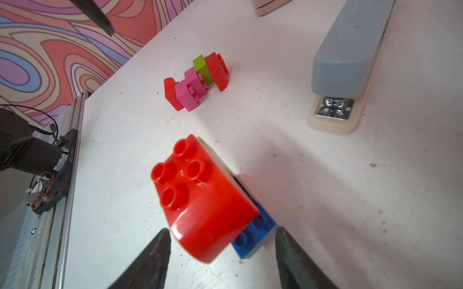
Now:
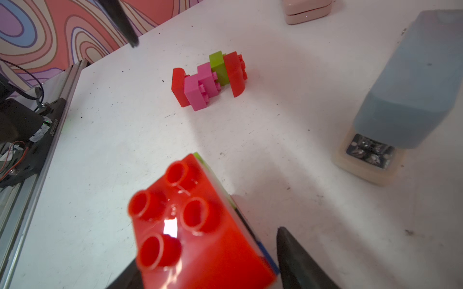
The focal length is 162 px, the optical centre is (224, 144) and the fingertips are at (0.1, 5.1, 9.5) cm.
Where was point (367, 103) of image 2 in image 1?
[315, 69]
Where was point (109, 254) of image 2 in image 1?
[138, 243]
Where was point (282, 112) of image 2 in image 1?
[262, 94]
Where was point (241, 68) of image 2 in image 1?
[221, 65]
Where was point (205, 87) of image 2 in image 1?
[194, 88]
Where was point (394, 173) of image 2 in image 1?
[357, 121]
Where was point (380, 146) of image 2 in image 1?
[342, 101]
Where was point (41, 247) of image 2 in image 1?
[82, 252]
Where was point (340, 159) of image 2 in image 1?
[313, 120]
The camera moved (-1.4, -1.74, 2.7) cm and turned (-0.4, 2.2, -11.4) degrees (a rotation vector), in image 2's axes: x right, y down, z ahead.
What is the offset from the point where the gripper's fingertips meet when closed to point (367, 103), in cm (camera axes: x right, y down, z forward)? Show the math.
Match in image 1: (315, 69)
Lens distortion: small
Without the rotation = (315, 69) rotated by (0.4, -2.2, 11.4) degrees = (320, 88)
Parallax in x = 320 - 367 = -47 px
Pixels from centre = 320 - 224 = 96 px
Depth = (focal length · move right - pixels from centre · move ahead) / parallax = (162 · (-1.4) - 96 · 2.7) / (-47) = (-226.8 - 259.2) / (-47) = -486 / (-47) = 10.3 cm
Right of the camera ≈ 9.2 cm
Down from the camera ≈ -2.4 cm
Offset = (right, down, depth) - fingertips = (9.2, -2.4, 10.3) - (0.1, 5.1, 9.5) = (9.1, -7.5, 0.8) cm
Is that point where the fingertips would close? no
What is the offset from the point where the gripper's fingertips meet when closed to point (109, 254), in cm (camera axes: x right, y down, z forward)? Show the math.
Match in image 1: (138, 243)
Lens distortion: small
Without the rotation = (138, 243) rotated by (0.4, -2.2, 11.4) degrees = (112, 224)
Parallax in y = 224 - 254 = -30 px
Pixels from centre = 224 - 144 = 80 px
Depth = (focal length · move down - pixels from centre · move ahead) / parallax = (162 · (-1.74) - 80 · 2.7) / (-30) = (-281.88 - 216) / (-30) = -497.88 / (-30) = 16.6 cm
Right of the camera ≈ -11.8 cm
Down from the camera ≈ 10.6 cm
Offset = (right, down, depth) - fingertips = (-11.8, 10.6, 16.6) - (0.1, 5.1, 9.5) = (-11.9, 5.5, 7.1) cm
Is that point where the fingertips would close? no
